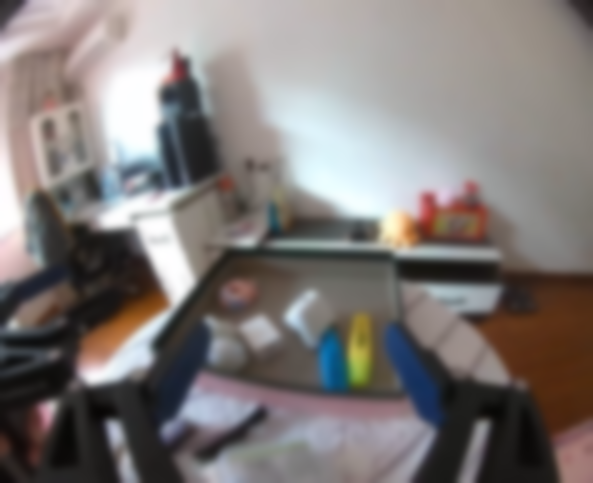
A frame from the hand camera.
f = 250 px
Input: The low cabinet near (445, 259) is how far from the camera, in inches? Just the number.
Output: 37.9
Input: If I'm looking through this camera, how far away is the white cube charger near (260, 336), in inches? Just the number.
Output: 11.2
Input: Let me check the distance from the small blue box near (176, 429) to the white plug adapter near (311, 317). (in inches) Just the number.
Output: 7.9
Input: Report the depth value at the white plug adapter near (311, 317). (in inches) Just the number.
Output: 10.9
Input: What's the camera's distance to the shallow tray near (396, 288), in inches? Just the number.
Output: 12.0
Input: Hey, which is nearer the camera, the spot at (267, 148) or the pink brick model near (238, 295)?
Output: pink brick model near (238, 295)
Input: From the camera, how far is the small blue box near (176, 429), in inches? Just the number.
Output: 7.1
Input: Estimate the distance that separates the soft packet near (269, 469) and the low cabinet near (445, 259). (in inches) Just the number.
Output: 42.7
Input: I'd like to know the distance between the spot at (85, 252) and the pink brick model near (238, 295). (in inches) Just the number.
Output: 65.5
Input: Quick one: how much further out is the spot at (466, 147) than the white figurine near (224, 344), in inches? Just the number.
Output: 30.5
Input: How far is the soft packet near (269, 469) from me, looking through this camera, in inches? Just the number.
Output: 5.4
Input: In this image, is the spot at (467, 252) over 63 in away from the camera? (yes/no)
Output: No
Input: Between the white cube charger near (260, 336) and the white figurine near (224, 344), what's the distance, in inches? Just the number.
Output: 1.9
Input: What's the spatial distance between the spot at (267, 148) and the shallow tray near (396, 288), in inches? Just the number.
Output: 47.5
